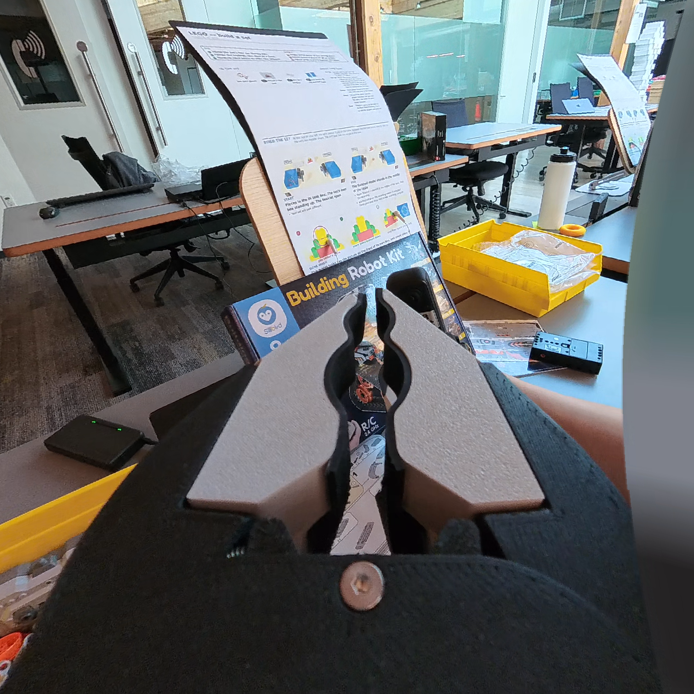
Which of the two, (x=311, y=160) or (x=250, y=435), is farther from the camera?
(x=311, y=160)

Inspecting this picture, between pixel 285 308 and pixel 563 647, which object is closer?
pixel 563 647

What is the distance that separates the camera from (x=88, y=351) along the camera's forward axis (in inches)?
84.46

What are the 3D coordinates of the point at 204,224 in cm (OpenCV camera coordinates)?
(-61.3, -54.6, 164.3)

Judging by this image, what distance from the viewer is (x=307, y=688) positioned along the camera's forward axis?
4.4cm

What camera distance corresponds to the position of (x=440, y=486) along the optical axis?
0.220ft

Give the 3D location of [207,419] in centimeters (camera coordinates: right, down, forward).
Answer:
(-3.0, 1.5, 8.4)

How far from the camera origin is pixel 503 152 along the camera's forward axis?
2.615m

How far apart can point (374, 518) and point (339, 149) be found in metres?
0.526

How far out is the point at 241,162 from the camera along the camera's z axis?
1.578 metres

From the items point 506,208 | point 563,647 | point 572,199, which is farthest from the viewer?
point 506,208

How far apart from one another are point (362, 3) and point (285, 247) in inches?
126.62

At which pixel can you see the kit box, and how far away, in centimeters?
[314,292], 47.4 centimeters

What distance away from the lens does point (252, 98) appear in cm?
49.4

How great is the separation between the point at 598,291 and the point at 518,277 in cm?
22.8

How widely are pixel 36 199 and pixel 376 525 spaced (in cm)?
452.4

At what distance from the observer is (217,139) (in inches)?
161.30

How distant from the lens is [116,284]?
9.425 feet
